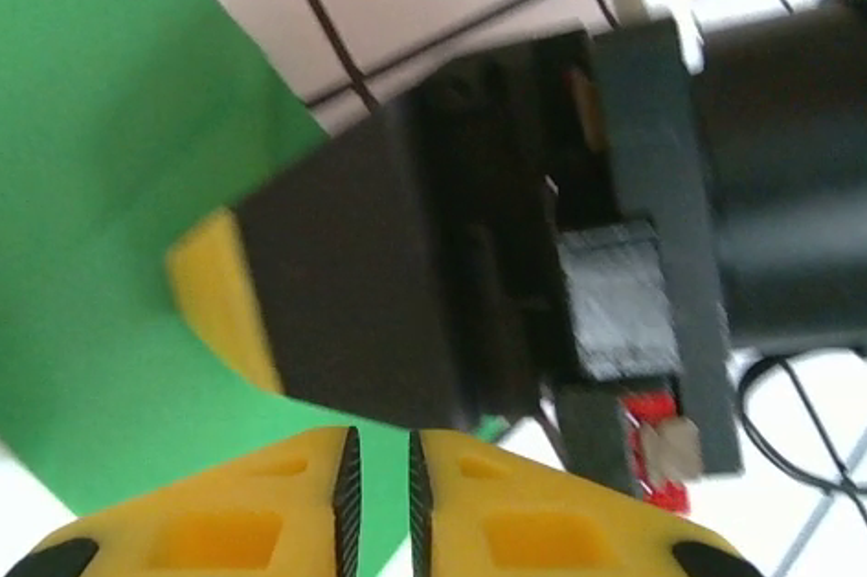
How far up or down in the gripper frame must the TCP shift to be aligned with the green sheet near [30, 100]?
up: 2.3 centimetres
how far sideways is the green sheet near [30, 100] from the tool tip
left: 7.5 centimetres
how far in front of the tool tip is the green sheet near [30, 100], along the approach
7.7 centimetres
